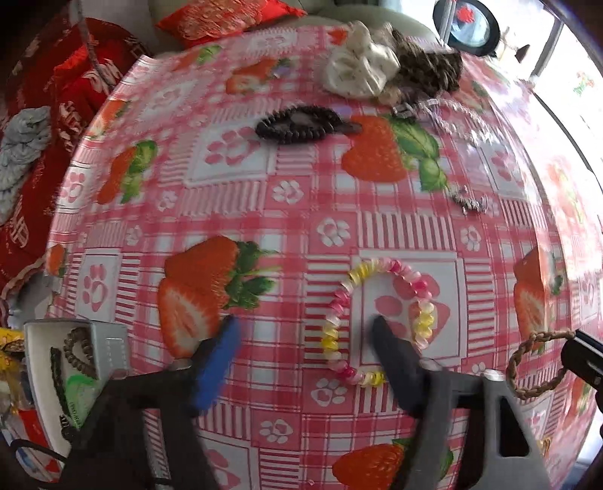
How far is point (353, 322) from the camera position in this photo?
0.124 metres

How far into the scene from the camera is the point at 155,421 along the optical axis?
0.112 metres

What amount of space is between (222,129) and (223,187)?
0.068 m

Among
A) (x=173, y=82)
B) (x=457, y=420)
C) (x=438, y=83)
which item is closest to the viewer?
(x=457, y=420)

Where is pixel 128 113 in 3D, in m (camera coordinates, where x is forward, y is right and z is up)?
(0.219, -0.260, 0.214)

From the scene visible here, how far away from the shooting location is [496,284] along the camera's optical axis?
0.121m

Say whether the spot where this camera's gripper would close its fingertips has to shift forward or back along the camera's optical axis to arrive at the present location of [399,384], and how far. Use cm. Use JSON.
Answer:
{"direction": "back", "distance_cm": 5.6}

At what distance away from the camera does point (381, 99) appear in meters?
0.167

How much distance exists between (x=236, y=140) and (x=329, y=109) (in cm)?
8.0

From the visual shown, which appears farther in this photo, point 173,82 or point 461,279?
point 173,82

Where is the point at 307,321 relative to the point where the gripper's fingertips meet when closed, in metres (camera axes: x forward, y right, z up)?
(-0.004, 0.002, -0.001)

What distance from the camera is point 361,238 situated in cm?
13.7

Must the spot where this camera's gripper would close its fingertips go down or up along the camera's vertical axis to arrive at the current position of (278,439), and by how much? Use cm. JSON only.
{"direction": "down", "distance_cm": 7.4}

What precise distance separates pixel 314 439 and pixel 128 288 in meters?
0.169

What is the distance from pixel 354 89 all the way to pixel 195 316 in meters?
0.217

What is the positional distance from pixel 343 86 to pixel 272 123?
7.4 centimetres

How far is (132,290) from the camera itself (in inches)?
5.55

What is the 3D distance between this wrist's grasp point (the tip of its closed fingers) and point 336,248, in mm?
45

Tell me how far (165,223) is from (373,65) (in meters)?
0.219

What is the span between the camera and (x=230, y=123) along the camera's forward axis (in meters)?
0.177

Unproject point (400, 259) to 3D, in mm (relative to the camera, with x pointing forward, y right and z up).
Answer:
(132, 58, -1)

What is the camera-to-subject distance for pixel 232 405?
4.53 inches

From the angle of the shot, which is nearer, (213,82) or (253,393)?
(253,393)

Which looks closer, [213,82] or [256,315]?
[256,315]

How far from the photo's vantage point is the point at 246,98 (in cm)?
18.7

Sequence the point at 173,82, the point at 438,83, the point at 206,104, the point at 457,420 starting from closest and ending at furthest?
the point at 457,420
the point at 438,83
the point at 206,104
the point at 173,82

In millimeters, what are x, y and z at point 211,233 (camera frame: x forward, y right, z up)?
(147, -62, 16)
